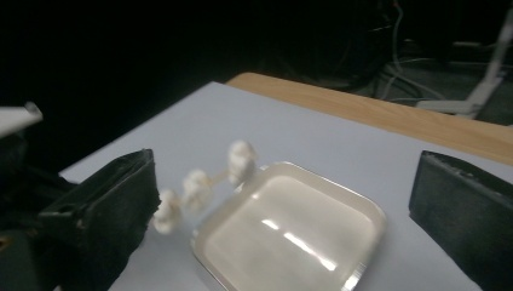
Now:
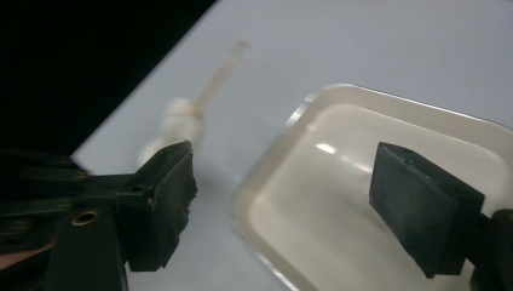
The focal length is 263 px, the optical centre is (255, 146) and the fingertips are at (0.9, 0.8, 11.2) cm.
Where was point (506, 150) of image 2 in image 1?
[375, 218]
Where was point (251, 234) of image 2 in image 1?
[205, 261]
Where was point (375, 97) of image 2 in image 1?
[306, 174]
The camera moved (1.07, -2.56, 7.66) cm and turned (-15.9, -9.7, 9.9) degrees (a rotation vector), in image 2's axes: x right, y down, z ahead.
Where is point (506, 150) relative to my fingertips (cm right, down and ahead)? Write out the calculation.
Same point in image 1: (375, 218)
Lens distortion: small
Corrected for the turn = (375, 218) rotated by (15.9, 9.7, -9.9) degrees = (435, 120)
Shift in x = 435 - 506 = -71 px
Pixels from centre = 435 - 255 = 180 px
Depth = (focal length * move right - pixels from centre * move ahead) / shift = (263 * 1.07 - 180 * 7.66) / (-71) = (281.41 - 1378.8) / (-71) = -1097.39 / (-71) = 15.5 cm
Right of the camera = (x - centre x) * depth / focal length = (506 - 255) * 15.5 / 263 = 14.8 cm
Down from the camera = (y - centre y) * depth / focal length = (150 - 146) * 15.5 / 263 = 0.2 cm
From the fingertips = (right, down, depth) - fingertips = (14.8, 0.2, 15.5) - (0.9, 0.8, 11.2) = (13.9, -0.6, 4.3) cm
Between the fingers? no
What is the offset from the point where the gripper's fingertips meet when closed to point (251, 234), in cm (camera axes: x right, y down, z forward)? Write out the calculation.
Same point in image 1: (205, 261)
Lens distortion: small
Corrected for the turn = (205, 261) rotated by (15.9, 9.7, -9.9) degrees = (265, 183)
Shift in y = 183 - 234 = -51 px
Pixels from centre = 183 - 146 = 37 px
Depth = (focal length * move down - pixels from centre * move ahead) / shift = (263 * (-2.56) - 37 * 7.66) / (-51) = (-673.28 - 283.42) / (-51) = -956.7 / (-51) = 18.8 cm
Right of the camera = (x - centre x) * depth / focal length = (251 - 255) * 18.8 / 263 = -0.3 cm
Down from the camera = (y - centre y) * depth / focal length = (234 - 146) * 18.8 / 263 = 6.3 cm
From the fingertips = (right, down, depth) - fingertips = (-0.3, 6.3, 18.8) - (0.9, 0.8, 11.2) = (-1.2, 5.5, 7.6) cm
Between the fingers? no
